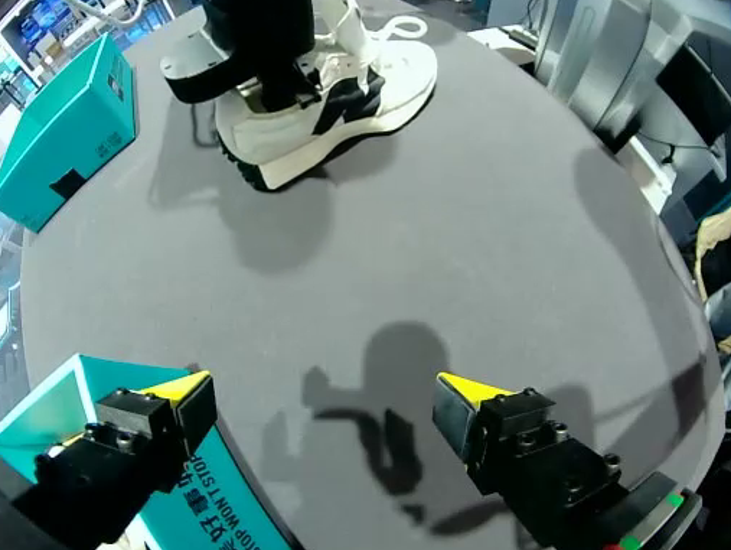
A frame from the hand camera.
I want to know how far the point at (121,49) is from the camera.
21.5 inches
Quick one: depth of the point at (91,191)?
13.2 inches
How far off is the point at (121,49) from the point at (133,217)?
34.0 inches
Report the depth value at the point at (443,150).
12.7 inches
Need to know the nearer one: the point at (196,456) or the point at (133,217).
the point at (196,456)
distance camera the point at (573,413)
9.0 inches
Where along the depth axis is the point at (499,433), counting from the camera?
2.6 inches
